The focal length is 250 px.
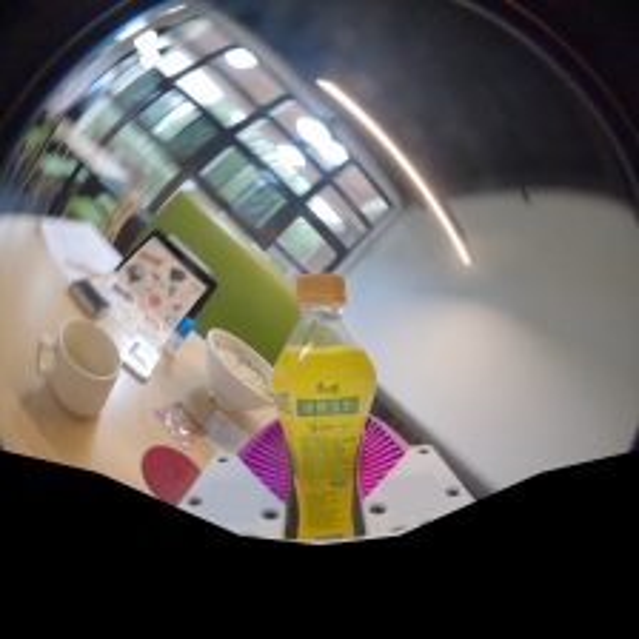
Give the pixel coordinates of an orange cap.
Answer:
(323, 289)

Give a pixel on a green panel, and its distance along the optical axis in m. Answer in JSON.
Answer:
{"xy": [223, 252], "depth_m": 1.051}

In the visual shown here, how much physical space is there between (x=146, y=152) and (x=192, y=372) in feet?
10.556

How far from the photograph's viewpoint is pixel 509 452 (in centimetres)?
70.3

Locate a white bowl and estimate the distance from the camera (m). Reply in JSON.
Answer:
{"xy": [238, 363], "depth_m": 0.463}

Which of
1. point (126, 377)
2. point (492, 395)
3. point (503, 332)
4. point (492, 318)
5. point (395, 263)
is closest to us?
point (126, 377)

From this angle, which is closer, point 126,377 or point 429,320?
point 126,377

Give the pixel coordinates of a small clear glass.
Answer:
(189, 420)

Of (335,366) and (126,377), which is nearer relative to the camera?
(335,366)

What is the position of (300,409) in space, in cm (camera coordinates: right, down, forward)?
(-0.8, 3.7, 9.6)

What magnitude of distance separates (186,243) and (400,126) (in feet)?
8.197

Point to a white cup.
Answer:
(84, 363)

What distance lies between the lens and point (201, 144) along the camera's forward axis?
2178mm

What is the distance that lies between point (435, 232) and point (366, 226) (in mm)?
1338

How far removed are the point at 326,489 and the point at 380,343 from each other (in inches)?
65.00

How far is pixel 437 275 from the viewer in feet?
5.665

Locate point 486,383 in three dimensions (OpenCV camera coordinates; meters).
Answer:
(0.800, 0.318, 0.980)

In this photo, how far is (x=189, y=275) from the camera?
1.862 feet

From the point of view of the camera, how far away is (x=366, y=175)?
3.029m

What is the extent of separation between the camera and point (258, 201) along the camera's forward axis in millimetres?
2714

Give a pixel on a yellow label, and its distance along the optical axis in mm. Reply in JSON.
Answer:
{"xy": [329, 409], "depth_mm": 97}

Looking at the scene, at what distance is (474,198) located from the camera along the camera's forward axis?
1883mm

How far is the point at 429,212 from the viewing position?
2411 mm
